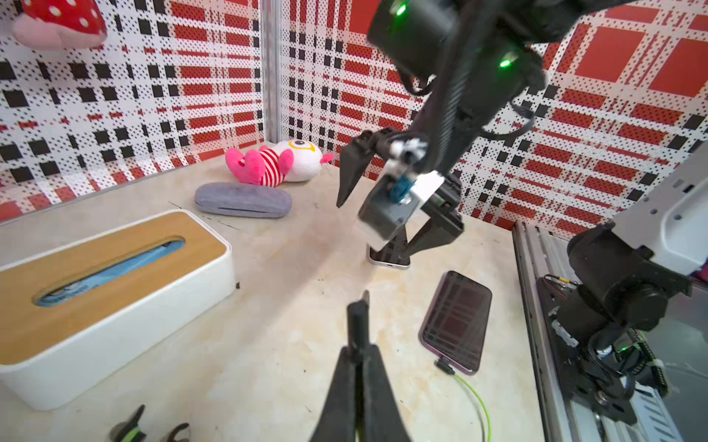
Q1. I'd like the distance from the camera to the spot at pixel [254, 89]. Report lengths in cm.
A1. 68.7

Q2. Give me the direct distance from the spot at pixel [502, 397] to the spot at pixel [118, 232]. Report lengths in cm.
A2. 46.6

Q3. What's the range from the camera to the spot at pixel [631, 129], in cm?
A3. 47.1

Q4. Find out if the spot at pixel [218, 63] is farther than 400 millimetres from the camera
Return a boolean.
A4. True

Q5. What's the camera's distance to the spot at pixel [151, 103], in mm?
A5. 496

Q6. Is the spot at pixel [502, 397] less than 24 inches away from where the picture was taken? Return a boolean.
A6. True

